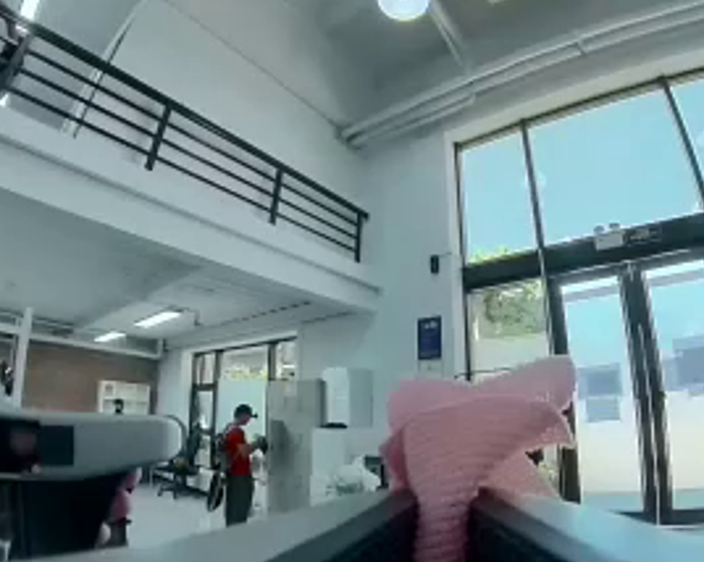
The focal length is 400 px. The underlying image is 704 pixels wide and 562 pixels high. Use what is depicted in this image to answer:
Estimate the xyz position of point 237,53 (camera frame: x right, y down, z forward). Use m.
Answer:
(-1.341, -2.480, 4.102)

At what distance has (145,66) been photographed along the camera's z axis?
3.231 metres

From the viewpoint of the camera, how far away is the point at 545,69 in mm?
3793

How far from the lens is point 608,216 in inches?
129.50

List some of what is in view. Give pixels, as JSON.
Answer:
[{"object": "cloth", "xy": [450, 539]}]

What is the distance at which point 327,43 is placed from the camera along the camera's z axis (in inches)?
186.57

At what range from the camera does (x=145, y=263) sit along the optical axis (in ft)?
12.374

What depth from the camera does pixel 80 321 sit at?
5667mm

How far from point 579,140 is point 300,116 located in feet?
10.561

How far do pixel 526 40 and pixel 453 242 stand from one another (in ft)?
8.440

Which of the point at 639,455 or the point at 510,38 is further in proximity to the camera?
the point at 510,38

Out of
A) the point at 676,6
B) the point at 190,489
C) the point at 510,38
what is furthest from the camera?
the point at 190,489

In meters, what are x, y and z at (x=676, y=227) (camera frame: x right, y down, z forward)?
(2.887, -0.525, 2.772)

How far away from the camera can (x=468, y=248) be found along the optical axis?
4.259m

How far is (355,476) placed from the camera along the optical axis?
3.580 feet

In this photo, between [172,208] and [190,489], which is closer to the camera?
[172,208]

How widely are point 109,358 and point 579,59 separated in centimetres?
831.2

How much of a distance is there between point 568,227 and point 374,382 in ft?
8.704
